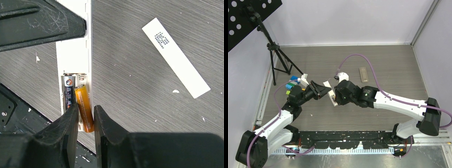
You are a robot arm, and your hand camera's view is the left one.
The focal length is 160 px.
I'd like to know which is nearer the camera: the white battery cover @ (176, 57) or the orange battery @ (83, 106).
orange battery
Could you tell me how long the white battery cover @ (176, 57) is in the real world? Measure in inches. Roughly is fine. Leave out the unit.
6
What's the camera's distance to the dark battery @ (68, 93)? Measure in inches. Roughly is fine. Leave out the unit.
6
